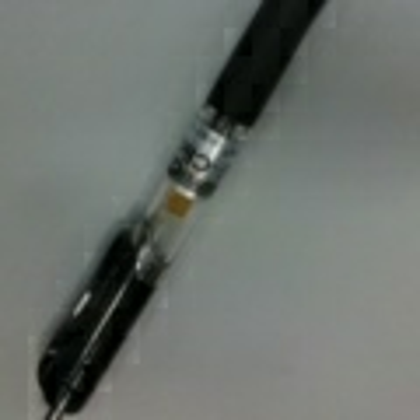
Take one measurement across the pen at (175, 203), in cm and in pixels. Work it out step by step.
Real span ~ 1.1 cm
Endpoints: (157, 192), (199, 218)
Span in pixels = sqrt((199 - 157)**2 + (218 - 192)**2) = 49 px
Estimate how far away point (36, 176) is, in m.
0.127
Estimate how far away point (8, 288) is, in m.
0.137
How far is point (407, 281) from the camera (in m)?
0.137
